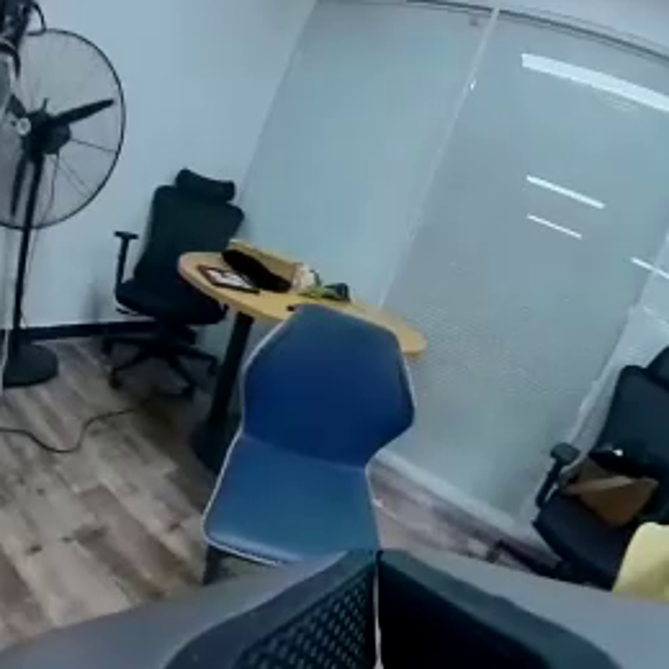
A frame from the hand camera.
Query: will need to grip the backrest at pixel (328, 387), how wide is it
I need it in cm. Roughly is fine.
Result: 43 centimetres
